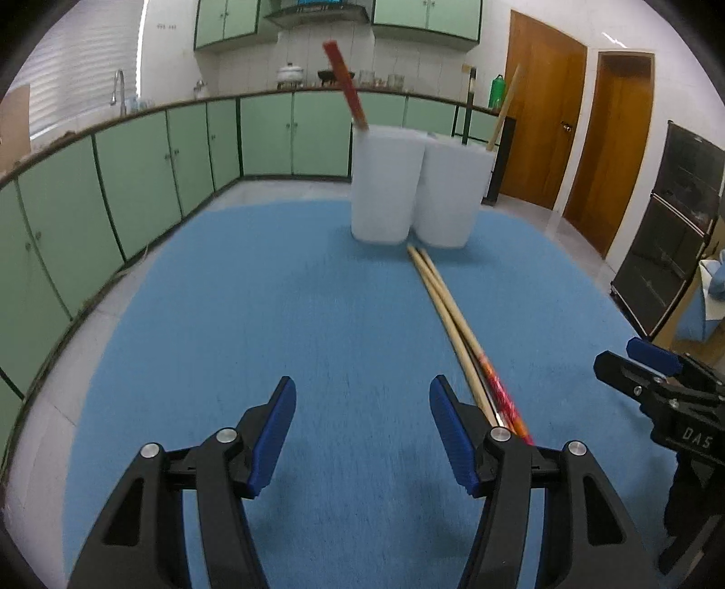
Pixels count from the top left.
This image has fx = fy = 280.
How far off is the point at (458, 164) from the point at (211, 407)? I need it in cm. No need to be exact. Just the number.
29
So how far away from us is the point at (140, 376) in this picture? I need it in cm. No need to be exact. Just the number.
15
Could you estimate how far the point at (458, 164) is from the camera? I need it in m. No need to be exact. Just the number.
0.24
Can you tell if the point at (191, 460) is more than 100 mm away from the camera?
No.
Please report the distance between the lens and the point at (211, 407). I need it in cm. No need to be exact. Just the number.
15
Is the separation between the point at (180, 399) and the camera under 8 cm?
No.
